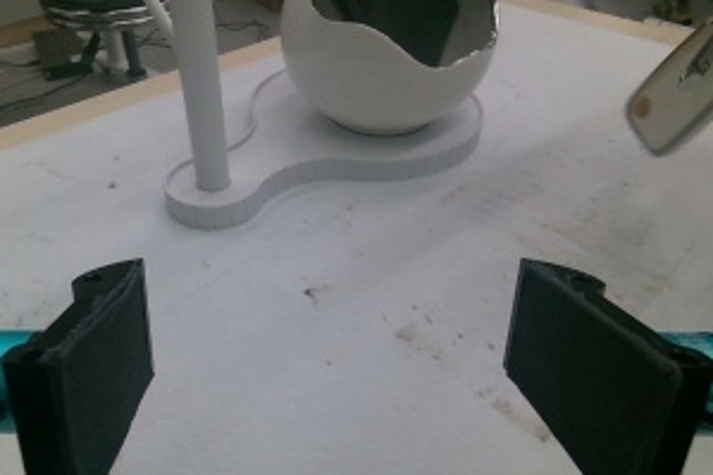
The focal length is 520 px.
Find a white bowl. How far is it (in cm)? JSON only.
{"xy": [382, 94], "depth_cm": 29.9}
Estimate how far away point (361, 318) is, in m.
0.248
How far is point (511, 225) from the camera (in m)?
0.297
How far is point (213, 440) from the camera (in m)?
0.203
